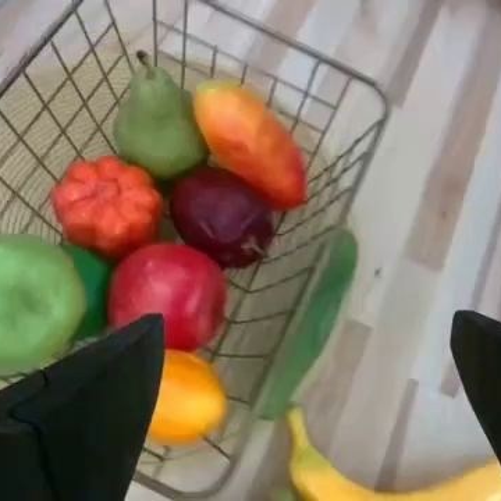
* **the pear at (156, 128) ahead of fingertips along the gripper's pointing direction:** 0.25 m
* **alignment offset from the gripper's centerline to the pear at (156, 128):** left 0.09 m and up 0.03 m
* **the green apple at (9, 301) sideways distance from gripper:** left 0.15 m
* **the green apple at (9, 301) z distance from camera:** 0.23 m
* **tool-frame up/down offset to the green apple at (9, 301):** down 0.05 m
